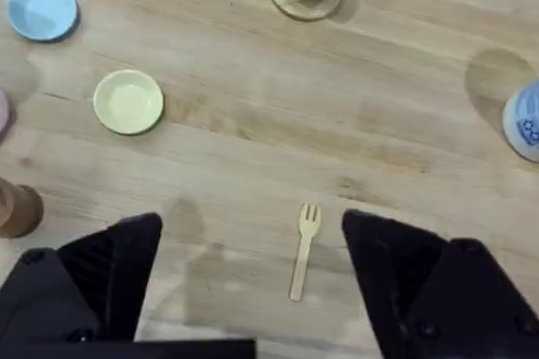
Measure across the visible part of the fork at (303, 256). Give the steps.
True size ≈ 11.3 cm
Edge pixels: (296, 299), (312, 204)
Size in the image = √((312 - 296)² + (299 - 204)²) = 96 px
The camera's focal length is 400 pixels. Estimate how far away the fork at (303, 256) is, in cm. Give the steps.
Distance = focal length × true size / size in the image = 400 × 11.3 / 96 = 47.1 cm
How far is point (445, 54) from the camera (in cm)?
55.0
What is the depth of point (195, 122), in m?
0.486
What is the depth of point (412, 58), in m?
0.542
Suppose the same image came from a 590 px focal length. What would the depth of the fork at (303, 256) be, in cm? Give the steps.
Distance = focal length × true size / size in the image = 590 × 11.3 / 96 = 69.4 cm
